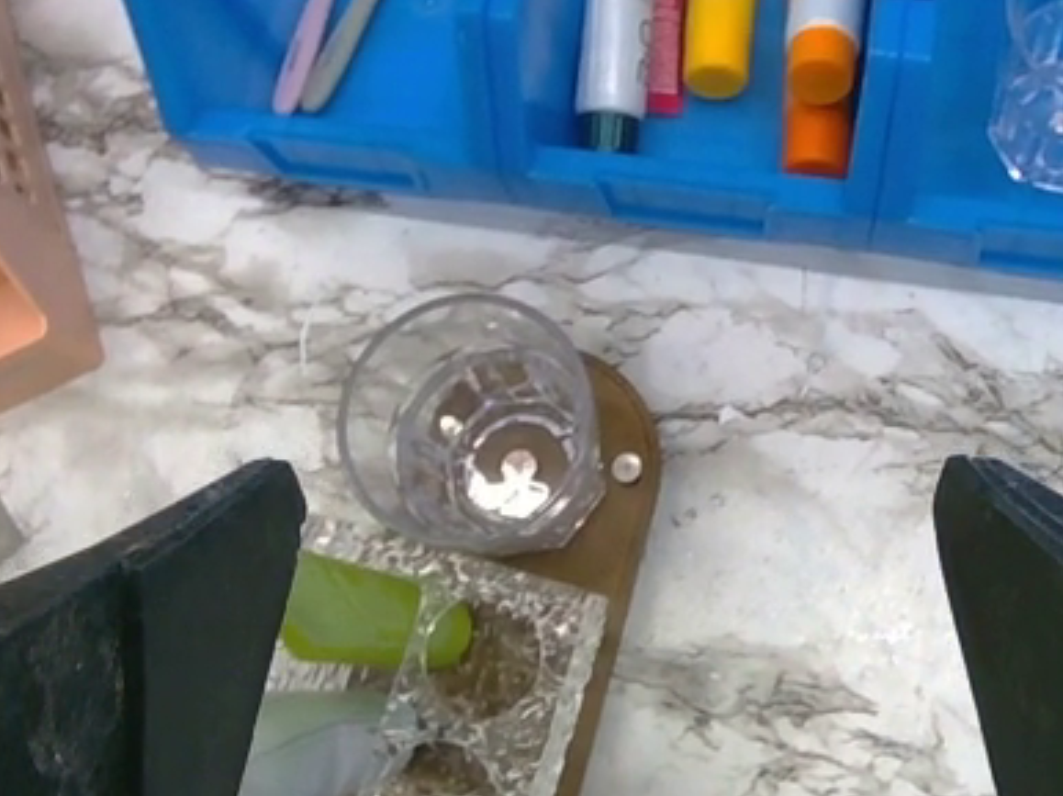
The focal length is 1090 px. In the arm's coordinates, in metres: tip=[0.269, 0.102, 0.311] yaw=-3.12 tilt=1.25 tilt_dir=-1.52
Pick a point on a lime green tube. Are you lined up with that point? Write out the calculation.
Lime green tube: pixel (351, 615)
Going straight down, the gripper lands at: (722, 659)
Gap right in the picture ≈ -0.097 m
Gap up in the picture ≈ 0.002 m
Picture right, in the arm's axes = (cos(yaw), sin(yaw)) = (cos(-3.12), sin(-3.12)) = (-1.000, -0.022)
Picture up, in the arm's axes = (-sin(yaw), cos(yaw)) = (0.022, -1.000)
Move = gap right × picture right + gap up × picture up = -0.097 × (-1.000, -0.022) + 0.002 × (0.022, -1.000) = (0.097, 0.000) m
Goal = tip + move = (0.269, 0.102) + (0.097, 0.000) = (0.366, 0.102) m
Distance to move = √(0.097² + 0.000²) = 0.097 m
Lined up (within 0.02 m)? 0.097 ≥ 0.02, so no
